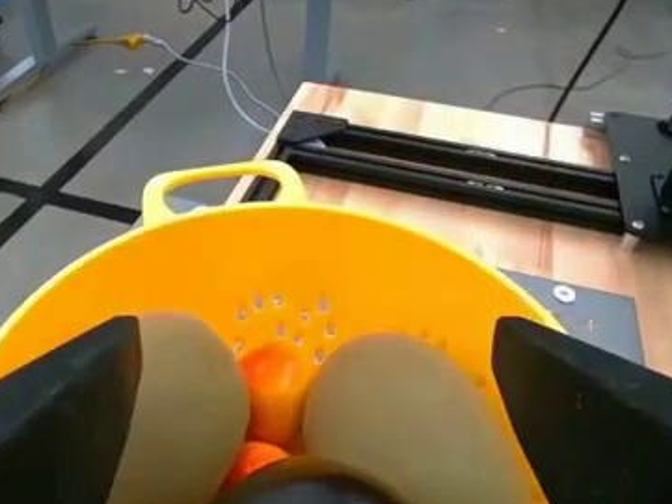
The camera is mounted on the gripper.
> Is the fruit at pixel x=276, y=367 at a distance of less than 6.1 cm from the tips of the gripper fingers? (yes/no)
No
